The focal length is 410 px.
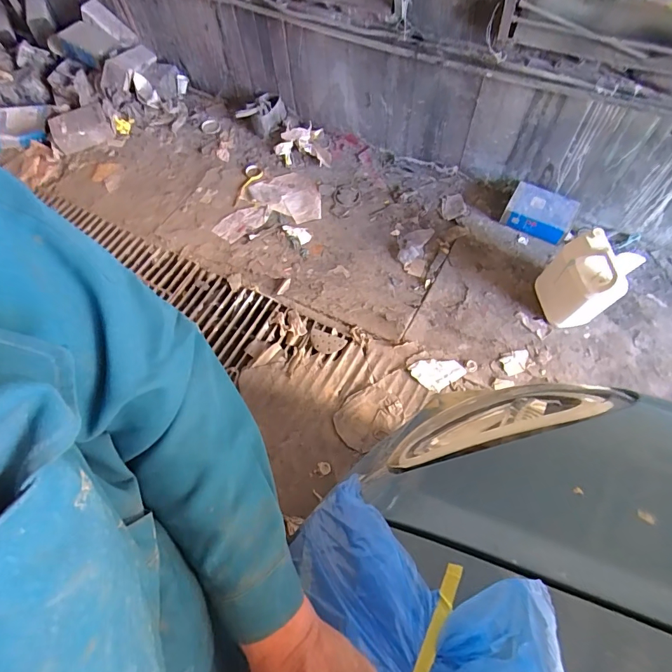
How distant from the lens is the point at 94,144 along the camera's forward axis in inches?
84.88

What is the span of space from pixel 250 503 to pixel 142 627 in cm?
14.6

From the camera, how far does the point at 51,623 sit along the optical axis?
0.517 feet

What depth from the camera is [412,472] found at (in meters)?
0.548

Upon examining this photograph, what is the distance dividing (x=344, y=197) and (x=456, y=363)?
93.3 cm

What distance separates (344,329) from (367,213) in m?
0.596

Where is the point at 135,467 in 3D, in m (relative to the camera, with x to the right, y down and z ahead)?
(-0.154, 0.101, 0.319)

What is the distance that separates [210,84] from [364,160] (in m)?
1.105

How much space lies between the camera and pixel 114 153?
2180mm

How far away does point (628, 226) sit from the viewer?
5.460ft

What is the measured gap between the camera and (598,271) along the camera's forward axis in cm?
132.5

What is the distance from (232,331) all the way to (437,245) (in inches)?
36.70

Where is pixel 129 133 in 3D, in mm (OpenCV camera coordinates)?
(-1110, -1093, 2233)

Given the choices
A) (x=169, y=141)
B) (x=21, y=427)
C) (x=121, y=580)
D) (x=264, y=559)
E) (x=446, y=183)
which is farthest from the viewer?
(x=169, y=141)

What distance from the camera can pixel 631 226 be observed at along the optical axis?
165.9 cm

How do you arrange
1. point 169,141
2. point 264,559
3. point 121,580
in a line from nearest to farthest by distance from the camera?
point 121,580
point 264,559
point 169,141

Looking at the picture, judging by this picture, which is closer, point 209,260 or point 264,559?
point 264,559

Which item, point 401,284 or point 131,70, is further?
point 131,70

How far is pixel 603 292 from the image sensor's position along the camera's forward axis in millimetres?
1327

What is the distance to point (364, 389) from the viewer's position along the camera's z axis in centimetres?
147.5

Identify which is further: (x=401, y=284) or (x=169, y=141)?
(x=169, y=141)

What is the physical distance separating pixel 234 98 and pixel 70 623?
261.5 cm

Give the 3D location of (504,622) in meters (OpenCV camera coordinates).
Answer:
(0.153, 0.260, 0.377)
